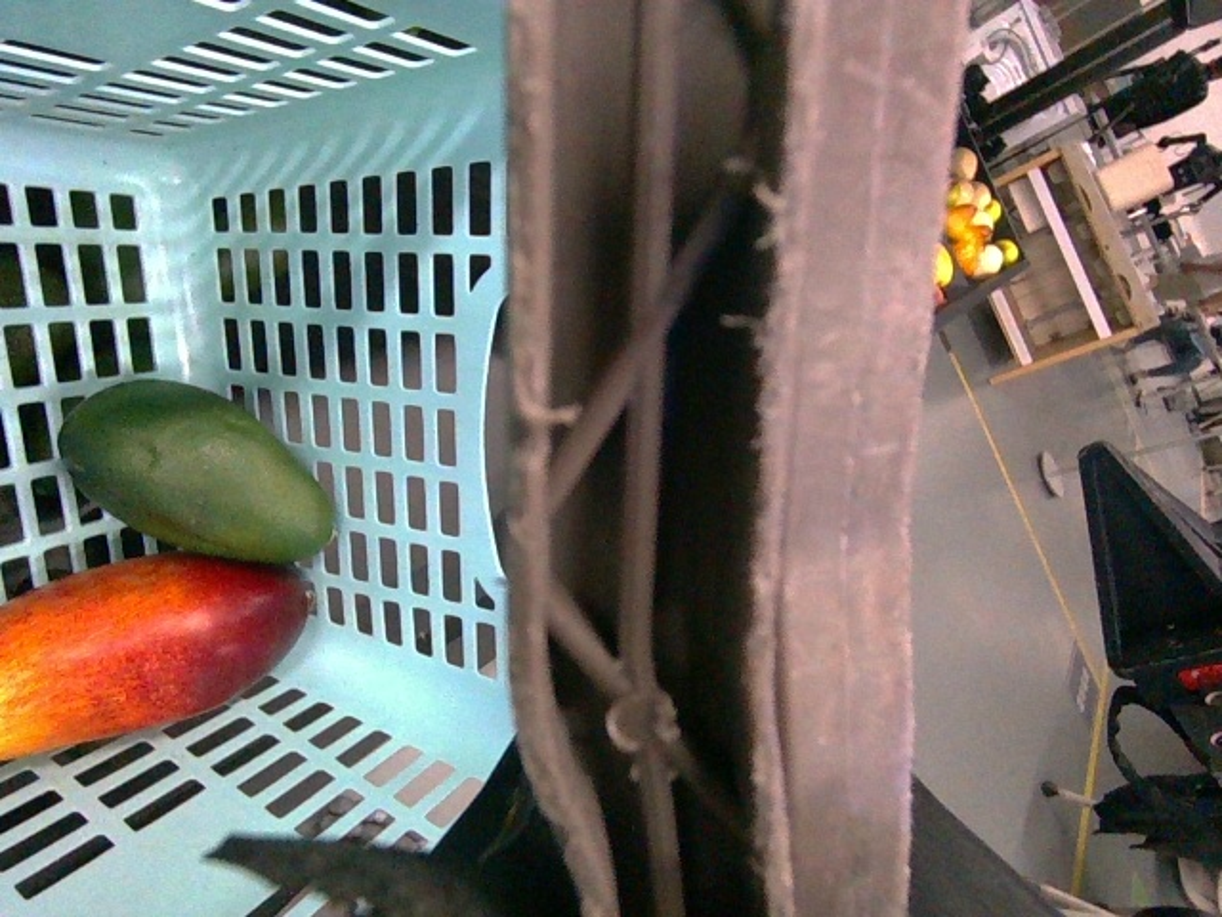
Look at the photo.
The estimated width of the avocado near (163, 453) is two inches.
